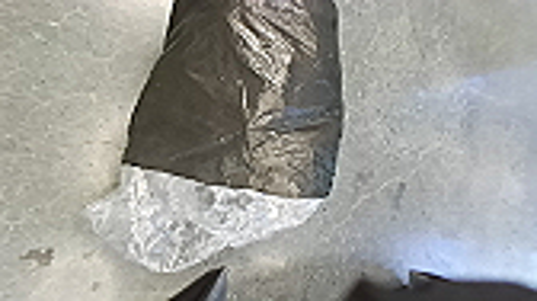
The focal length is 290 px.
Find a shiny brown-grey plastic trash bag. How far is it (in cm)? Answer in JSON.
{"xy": [234, 126], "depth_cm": 34.2}
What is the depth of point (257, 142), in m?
0.342
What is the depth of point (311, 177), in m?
0.367
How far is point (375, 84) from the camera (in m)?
0.732
